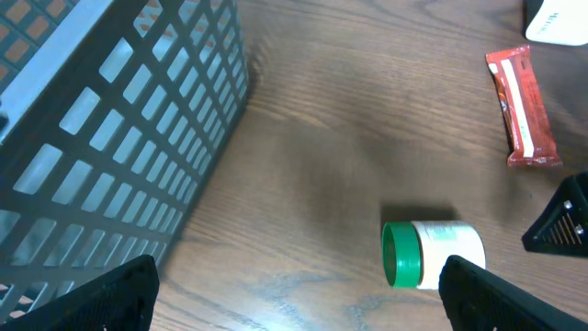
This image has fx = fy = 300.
Question: Turning the picture 90 degrees anticlockwise into portrait, which half would hold the jar near [419, 243], the top or bottom?
Answer: Top

Question: On which side of the green cap near [401, 246], left or right as the camera sees it, should a brace go so it doesn't tip when the gripper pushes it sideways?
Answer: Right

Question: Would a leftward sideways sweep of the gripper, in the camera's view, be the direction that could clip the jar near [419, 243]?
Answer: No

